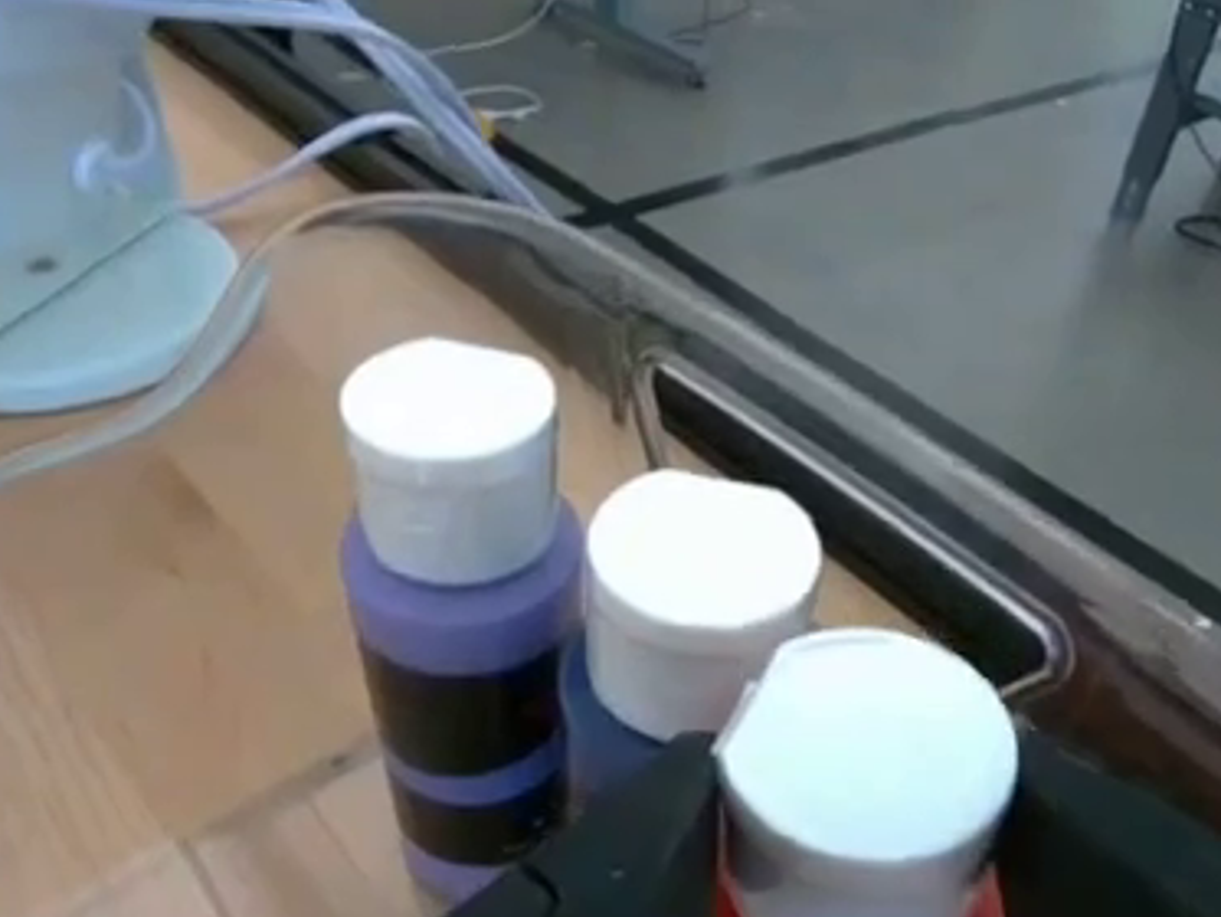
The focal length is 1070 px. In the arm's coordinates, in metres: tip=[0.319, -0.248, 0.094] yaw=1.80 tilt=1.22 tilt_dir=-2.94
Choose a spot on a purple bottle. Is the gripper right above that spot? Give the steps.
Purple bottle: pixel (456, 620)
Spot straight below the gripper: (852, 776)
Offset right in the image ≈ -0.047 m
Offset up in the image ≈ 0.027 m
Image right, in the arm's axes = (cos(yaw), sin(yaw)) = (cos(1.80), sin(1.80)) = (-0.227, 0.974)
Image up, in the arm's axes = (-sin(yaw), cos(yaw)) = (-0.974, -0.227)
Move = offset right · image right + offset up · image up = -0.047 · (-0.227, 0.974) + 0.027 · (-0.974, -0.227) = (-0.016, -0.052) m
New position = tip + move = (0.319, -0.248) + (-0.016, -0.052) = (0.303, -0.300) m
Distance to move = √((-0.016)² + (-0.052)²) = 0.054 m
Lined up (within 0.02 m)? 0.054 ≥ 0.02, so no
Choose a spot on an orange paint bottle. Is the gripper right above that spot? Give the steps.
Orange paint bottle: pixel (862, 813)
Spot straight below the gripper: (852, 776)
Offset right in the image ≈ -0.002 m
Offset up in the image ≈ -0.015 m
Image right, in the arm's axes = (cos(yaw), sin(yaw)) = (cos(1.80), sin(1.80)) = (-0.227, 0.974)
Image up, in the arm's axes = (-sin(yaw), cos(yaw)) = (-0.974, -0.227)
Move = offset right · image right + offset up · image up = -0.002 · (-0.227, 0.974) + (-0.015) · (-0.974, -0.227) = (0.015, 0.001) m
New position = tip + move = (0.319, -0.248) + (0.015, 0.001) = (0.334, -0.247) m
Distance to move = √(0.015² + 0.001²) = 0.015 m
Lined up (within 0.02 m)? 0.015 < 0.02, so yes
